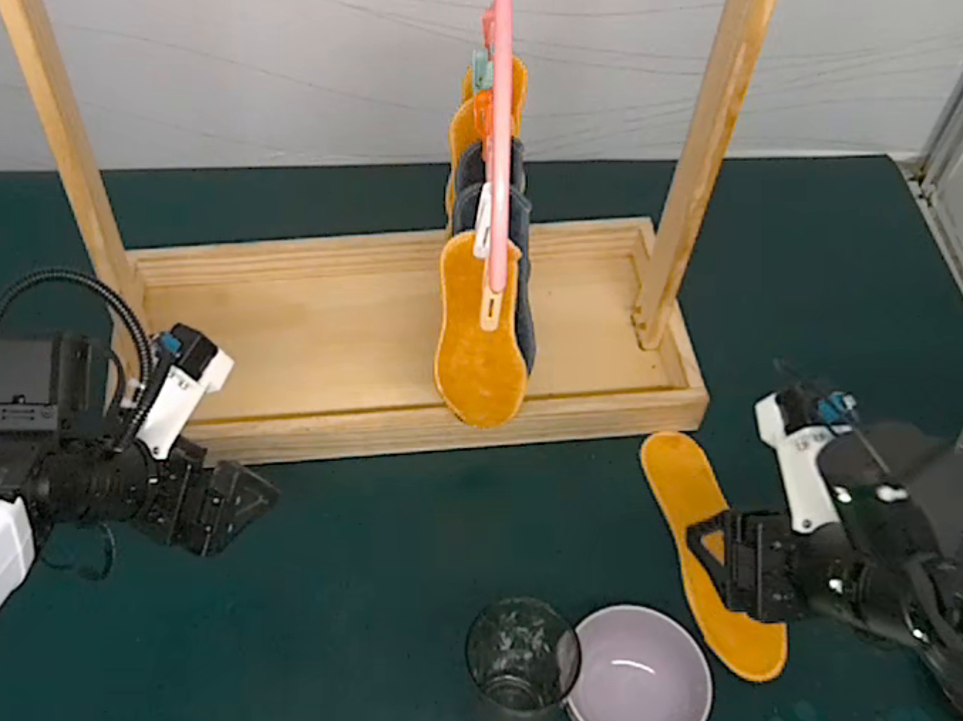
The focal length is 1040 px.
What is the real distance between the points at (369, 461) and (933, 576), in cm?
54.5
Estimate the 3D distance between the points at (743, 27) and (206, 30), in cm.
58.7
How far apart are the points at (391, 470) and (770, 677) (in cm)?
37.0
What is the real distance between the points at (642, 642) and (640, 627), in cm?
1.7
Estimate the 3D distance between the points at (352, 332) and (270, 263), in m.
0.122
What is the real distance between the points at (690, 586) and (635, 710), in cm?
13.1
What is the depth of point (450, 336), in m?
0.864
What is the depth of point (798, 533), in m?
0.652
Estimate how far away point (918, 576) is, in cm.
53.5
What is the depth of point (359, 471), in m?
0.996
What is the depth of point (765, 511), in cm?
66.5
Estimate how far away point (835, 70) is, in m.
1.176
